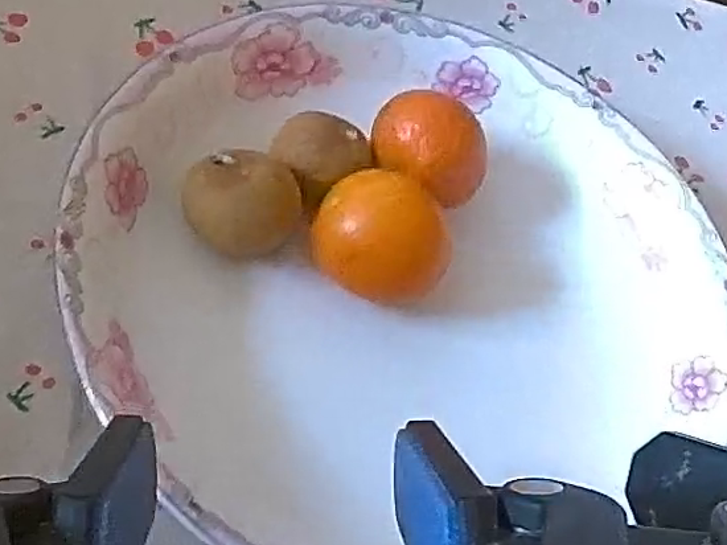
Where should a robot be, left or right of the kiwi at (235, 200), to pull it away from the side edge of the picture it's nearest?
right
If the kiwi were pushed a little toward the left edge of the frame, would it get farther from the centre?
yes
